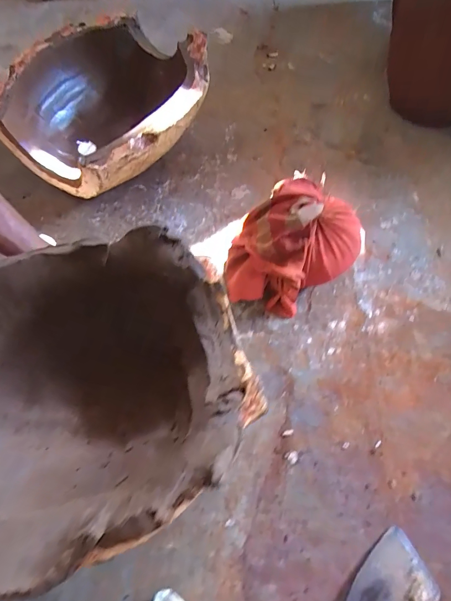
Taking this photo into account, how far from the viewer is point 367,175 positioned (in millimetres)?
654

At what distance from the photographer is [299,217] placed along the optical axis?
46.8cm

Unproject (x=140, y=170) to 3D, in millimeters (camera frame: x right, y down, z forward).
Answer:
(-139, -214, 547)

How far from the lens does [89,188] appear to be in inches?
21.16

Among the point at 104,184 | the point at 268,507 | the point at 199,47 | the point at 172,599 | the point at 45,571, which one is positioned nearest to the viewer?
the point at 45,571

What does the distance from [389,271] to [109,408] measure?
0.471m

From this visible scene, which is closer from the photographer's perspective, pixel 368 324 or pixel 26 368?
pixel 26 368

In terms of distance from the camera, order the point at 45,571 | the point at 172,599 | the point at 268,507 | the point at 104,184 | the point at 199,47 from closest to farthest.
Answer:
the point at 45,571, the point at 172,599, the point at 268,507, the point at 104,184, the point at 199,47

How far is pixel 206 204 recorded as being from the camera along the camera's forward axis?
0.620 meters

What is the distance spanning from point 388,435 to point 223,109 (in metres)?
0.723

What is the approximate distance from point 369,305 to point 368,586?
345 mm

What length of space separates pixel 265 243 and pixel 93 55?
1.635 ft

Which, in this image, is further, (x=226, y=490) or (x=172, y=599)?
(x=226, y=490)

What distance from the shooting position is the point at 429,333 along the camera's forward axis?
20.85 inches

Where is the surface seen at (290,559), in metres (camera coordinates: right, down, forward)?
(0.073, 0.288, 0.409)

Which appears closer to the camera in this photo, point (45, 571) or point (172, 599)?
point (45, 571)

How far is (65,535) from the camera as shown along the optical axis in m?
0.272

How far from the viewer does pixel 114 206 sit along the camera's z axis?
60.2cm

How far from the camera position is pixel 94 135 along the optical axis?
62.7cm

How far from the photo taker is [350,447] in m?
0.458

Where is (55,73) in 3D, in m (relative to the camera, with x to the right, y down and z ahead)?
(-0.301, -0.403, 0.582)

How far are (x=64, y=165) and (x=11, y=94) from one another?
12.6 centimetres

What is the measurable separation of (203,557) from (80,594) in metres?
0.130
